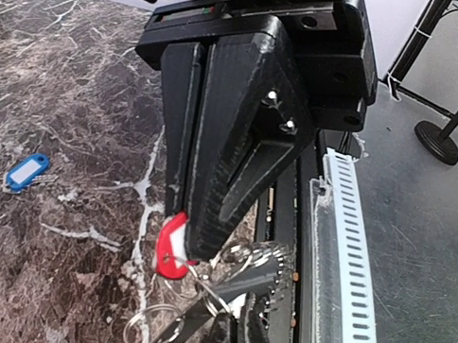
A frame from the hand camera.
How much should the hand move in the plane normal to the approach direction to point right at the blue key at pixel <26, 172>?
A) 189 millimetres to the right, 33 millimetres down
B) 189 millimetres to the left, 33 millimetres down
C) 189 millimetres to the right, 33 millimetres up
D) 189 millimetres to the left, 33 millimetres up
B
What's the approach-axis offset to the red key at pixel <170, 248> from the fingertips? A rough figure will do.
21 millimetres.
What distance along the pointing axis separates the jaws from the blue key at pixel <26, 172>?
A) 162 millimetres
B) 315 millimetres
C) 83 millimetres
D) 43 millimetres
A
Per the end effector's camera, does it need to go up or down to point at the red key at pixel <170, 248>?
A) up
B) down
A
